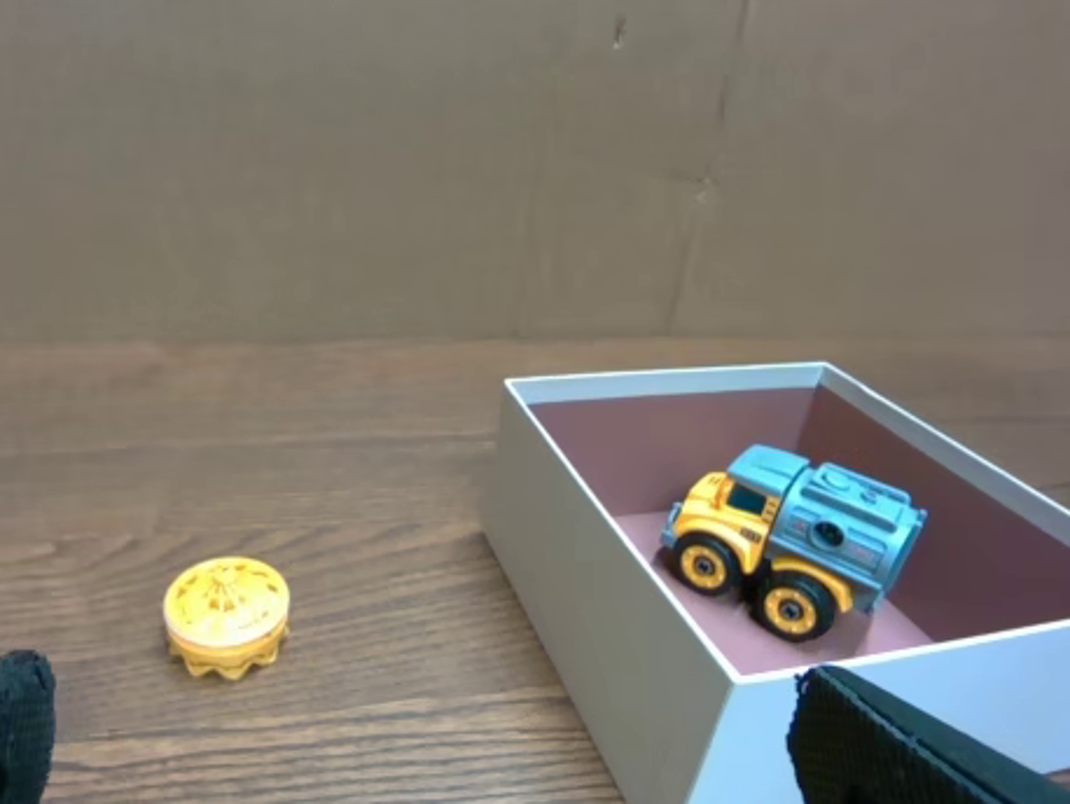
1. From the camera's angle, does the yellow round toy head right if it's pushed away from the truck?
no
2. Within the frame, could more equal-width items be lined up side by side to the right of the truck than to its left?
no
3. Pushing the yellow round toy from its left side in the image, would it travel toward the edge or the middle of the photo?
the middle
